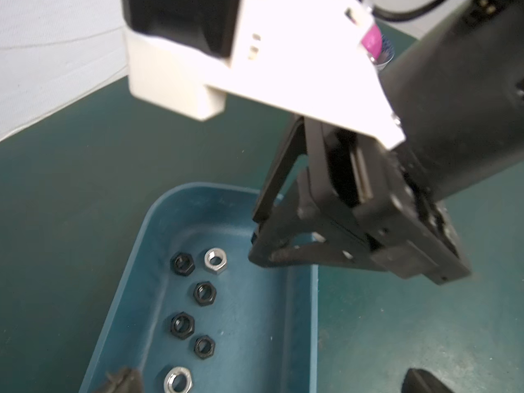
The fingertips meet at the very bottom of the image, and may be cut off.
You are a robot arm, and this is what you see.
Does the dark nut at (203, 344) lie closer than 9.1 centimeters to the tips of the claw?
Answer:
No
Gripper needs to go left or right to reach the black nut at (182, 324)?
Answer:
left
Give the along-axis distance from the fingertip plane to the silver nut at (179, 384). (Unit: centimetres) Digits only.
Answer:
10.6
